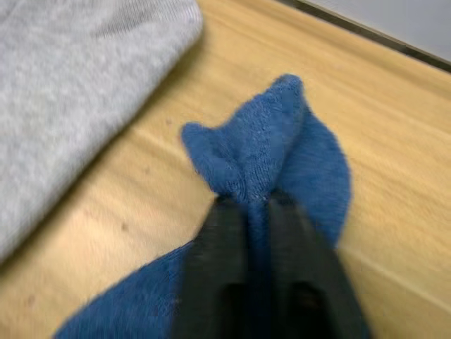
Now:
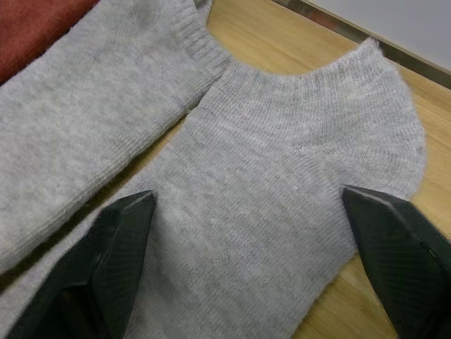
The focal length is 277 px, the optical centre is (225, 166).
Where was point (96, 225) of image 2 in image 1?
on the gripper
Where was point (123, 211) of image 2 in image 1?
on the gripper
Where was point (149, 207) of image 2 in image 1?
on the gripper
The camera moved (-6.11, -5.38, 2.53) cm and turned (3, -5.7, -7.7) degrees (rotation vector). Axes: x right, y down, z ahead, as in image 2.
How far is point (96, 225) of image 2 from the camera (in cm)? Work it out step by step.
Match in image 1: it moves with the camera, so can't triangulate
Depth ~ 7.2 cm
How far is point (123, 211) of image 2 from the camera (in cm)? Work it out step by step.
Match in image 1: it moves with the camera, so can't triangulate
Depth ~ 7.5 cm
